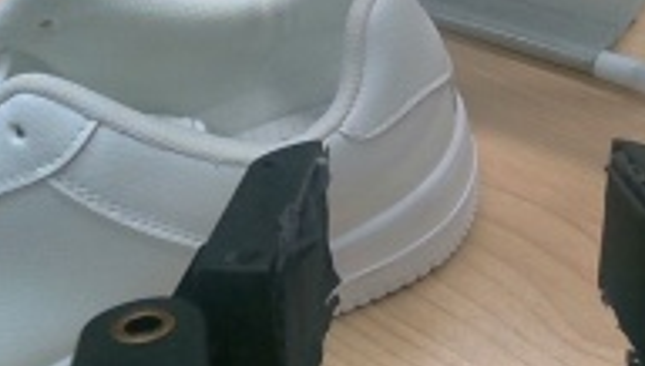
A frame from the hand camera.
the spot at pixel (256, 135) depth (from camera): 26.1 cm
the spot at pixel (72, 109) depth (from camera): 17.7 cm
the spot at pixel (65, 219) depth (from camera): 18.7 cm
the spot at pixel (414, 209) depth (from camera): 21.7 cm
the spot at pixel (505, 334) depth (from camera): 22.0 cm
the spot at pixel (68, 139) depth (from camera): 17.8 cm
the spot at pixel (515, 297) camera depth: 22.7 cm
